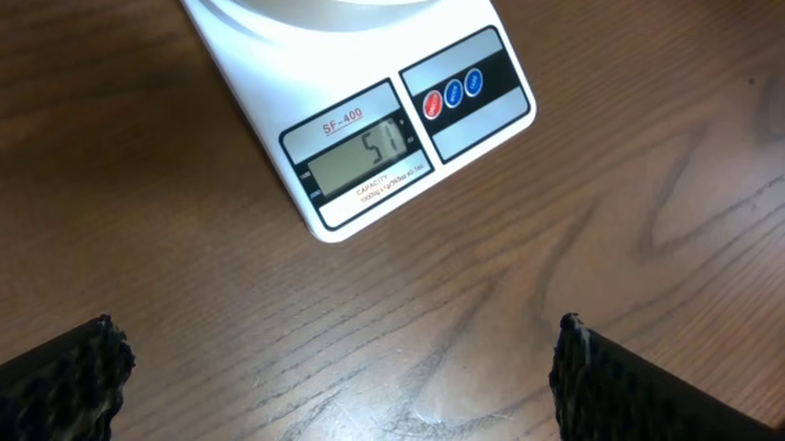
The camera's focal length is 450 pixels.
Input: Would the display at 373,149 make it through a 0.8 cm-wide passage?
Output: No.
